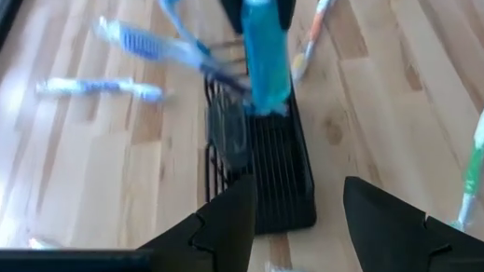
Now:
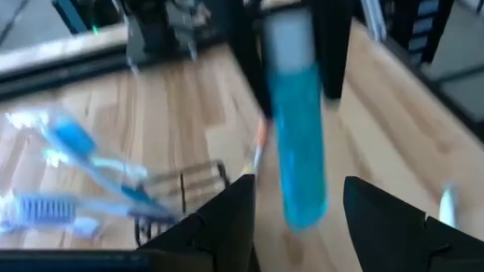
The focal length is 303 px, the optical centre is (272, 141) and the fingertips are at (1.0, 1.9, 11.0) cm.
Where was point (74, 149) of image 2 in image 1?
out of view
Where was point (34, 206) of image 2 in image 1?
[133, 40]
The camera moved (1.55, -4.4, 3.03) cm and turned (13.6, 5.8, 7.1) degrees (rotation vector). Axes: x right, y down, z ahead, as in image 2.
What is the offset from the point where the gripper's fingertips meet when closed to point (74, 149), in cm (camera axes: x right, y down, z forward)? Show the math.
Same point in image 1: out of view, so can't triangulate
Estimated depth ≈ 17.2 cm
Right of the camera ≈ -11.4 cm
Down from the camera ≈ 0.5 cm
From the fingertips = (right, down, depth) - fingertips = (-11.4, 0.5, 17.2) - (1.0, 1.9, 11.0) = (-12.4, -1.4, 6.2) cm
Between the fingers? no
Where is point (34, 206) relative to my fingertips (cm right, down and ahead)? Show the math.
Same point in image 1: (133, 40)
Lens distortion: small
Corrected for the turn = (133, 40) rotated by (-13.6, -5.8, -7.1) degrees = (94, 132)
Disparity in y = 132 - 206 = -74 px
Pixels from centre = 132 - 141 = -9 px
Depth = (focal length · move down - pixels from centre · move ahead) / disparity = (303 · (-4.4) - (-9) · 3.03) / (-74) = (-1333.2 - (-27.27)) / (-74) = -1305.93 / (-74) = 17.6 cm
Right of the camera ≈ -14.0 cm
Down from the camera ≈ 3.8 cm
From the fingertips = (right, down, depth) - fingertips = (-14.0, 3.8, 17.6) - (1.0, 1.9, 11.0) = (-15.0, 1.9, 6.6) cm
Between the fingers? no
